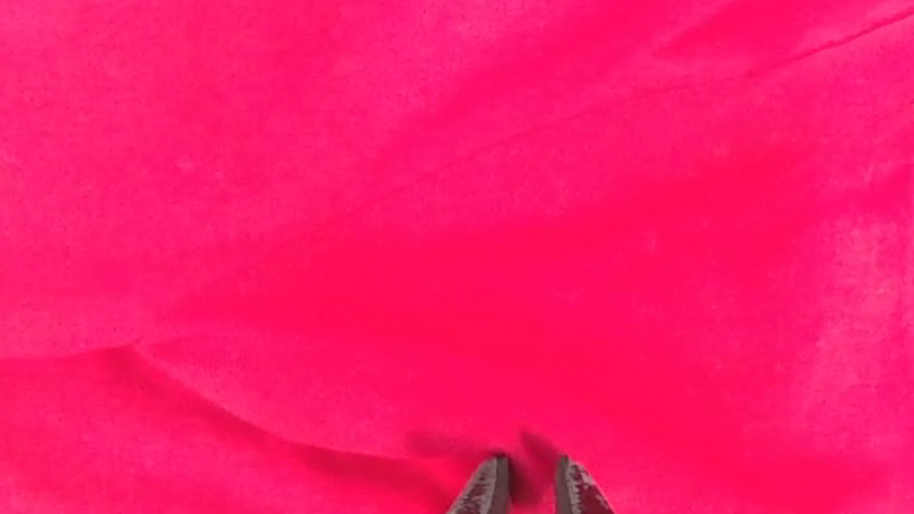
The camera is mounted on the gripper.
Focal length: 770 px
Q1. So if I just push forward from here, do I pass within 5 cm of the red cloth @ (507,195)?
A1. yes

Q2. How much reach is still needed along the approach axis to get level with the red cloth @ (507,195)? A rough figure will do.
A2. 6 cm

